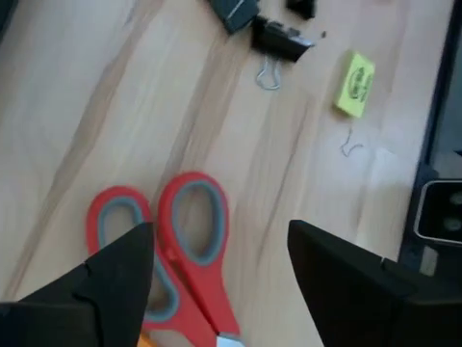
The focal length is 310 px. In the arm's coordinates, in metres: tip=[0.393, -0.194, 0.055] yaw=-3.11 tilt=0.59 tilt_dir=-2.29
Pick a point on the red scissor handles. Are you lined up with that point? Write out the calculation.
Red scissor handles: pixel (167, 240)
Where the gripper would land: (166, 221)
Offset right in the picture: about 0.001 m
Offset up in the picture: about -0.010 m
Picture right, in the arm's axes = (cos(yaw), sin(yaw)) = (cos(-3.11), sin(-3.11)) = (-1.000, -0.032)
Picture up, in the arm's axes = (-sin(yaw), cos(yaw)) = (0.032, -1.000)
Move = offset right * picture right + offset up * picture up = 0.001 * (-1.000, -0.032) + (-0.010) * (0.032, -1.000) = (-0.001, 0.010) m
Goal = tip + move = (0.393, -0.194) + (-0.001, 0.010) = (0.392, -0.184) m
Length of the move = sqrt((-0.001)^2 + 0.010^2) = 0.010 m
Lined up (within 0.02 m)? 0.010 < 0.02, so yes
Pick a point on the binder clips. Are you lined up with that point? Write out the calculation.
Binder clips: pixel (279, 38)
Where the gripper would land: (166, 221)
Offset right in the picture: about 0.074 m
Offset up in the picture: about 0.111 m
Picture right, in the arm's axes = (cos(yaw), sin(yaw)) = (cos(-3.11), sin(-3.11)) = (-1.000, -0.032)
Picture up, in the arm's axes = (-sin(yaw), cos(yaw)) = (0.032, -1.000)
Move = offset right * picture right + offset up * picture up = 0.074 * (-1.000, -0.032) + 0.111 * (0.032, -1.000) = (-0.070, -0.113) m
Goal = tip + move = (0.393, -0.194) + (-0.070, -0.113) = (0.323, -0.307) m
Length of the move = sqrt((-0.070)^2 + (-0.113)^2) = 0.133 m
Lined up (within 0.02 m)? 0.133 >= 0.02, so no
